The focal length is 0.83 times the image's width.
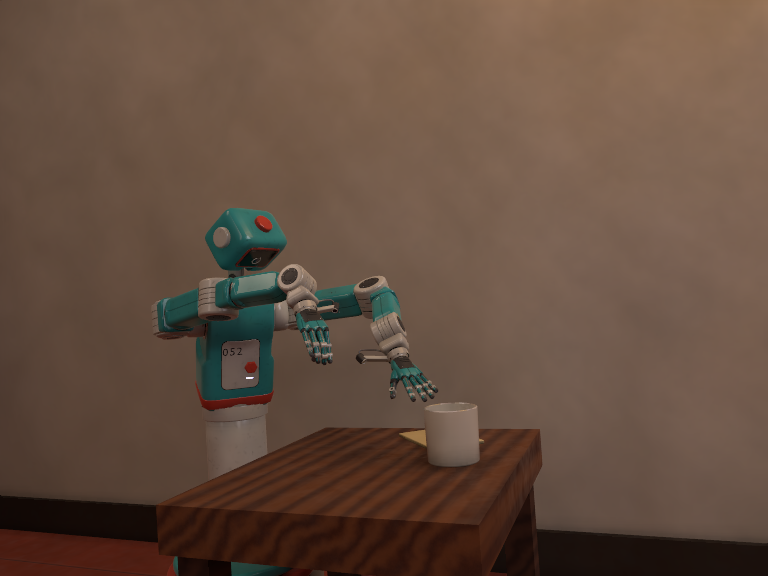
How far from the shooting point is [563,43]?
68.01 inches

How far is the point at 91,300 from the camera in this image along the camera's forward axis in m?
2.317

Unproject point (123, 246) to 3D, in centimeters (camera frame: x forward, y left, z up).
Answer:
(226.5, 92.1, 14.7)

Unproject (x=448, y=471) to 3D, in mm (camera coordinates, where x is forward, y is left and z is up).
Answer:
(1121, -113, -321)

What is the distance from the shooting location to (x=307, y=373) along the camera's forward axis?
2003mm

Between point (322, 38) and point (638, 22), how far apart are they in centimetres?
91.5

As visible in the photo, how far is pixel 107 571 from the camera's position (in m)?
1.961

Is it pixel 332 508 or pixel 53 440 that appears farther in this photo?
pixel 53 440

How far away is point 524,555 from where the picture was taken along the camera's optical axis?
53.46 inches

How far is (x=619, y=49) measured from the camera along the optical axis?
1677mm

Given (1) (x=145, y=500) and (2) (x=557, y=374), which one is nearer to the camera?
(2) (x=557, y=374)

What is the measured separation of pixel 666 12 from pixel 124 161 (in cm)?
177.4

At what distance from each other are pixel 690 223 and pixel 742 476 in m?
0.636

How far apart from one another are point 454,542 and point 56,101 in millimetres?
2258

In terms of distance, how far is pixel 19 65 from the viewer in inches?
96.32

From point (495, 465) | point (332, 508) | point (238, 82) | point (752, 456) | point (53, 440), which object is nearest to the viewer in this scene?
point (332, 508)

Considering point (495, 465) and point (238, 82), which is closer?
point (495, 465)

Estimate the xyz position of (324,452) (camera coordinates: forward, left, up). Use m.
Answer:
(1.333, 0.124, -0.342)

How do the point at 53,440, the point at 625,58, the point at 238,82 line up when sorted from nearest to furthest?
the point at 625,58, the point at 238,82, the point at 53,440

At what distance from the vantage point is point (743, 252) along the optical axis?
1.574 m

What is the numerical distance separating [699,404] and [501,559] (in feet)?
2.205

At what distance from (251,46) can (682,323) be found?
154.2 centimetres

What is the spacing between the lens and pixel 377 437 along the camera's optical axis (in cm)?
145.0
